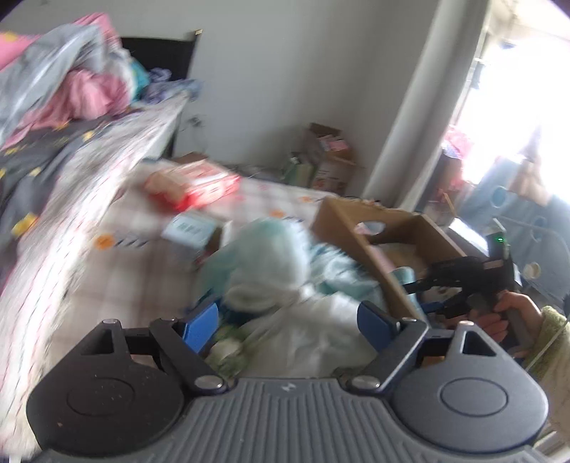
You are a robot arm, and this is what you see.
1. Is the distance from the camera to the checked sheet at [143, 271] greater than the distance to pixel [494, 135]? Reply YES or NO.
NO
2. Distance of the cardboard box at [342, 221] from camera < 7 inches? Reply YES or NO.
NO
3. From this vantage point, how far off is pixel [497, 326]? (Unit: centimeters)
approximately 26.8 centimeters
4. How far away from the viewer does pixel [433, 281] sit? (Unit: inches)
approximately 13.6 inches
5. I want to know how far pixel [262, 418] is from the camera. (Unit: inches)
approximately 1.9 inches
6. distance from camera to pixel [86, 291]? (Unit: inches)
approximately 10.7 inches
